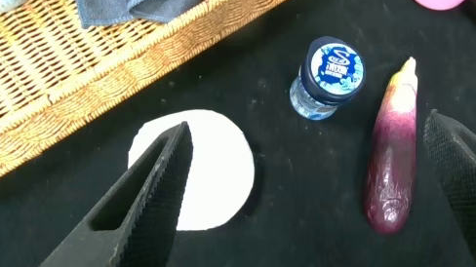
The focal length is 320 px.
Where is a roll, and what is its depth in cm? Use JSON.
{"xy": [206, 169], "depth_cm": 26.6}
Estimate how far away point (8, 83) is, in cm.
27.1
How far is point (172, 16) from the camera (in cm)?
27.8
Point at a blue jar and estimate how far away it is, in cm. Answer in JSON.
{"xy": [328, 76], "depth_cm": 22.6}
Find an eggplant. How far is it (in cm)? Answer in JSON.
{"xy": [391, 153], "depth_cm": 26.9}
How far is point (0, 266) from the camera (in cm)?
25.7
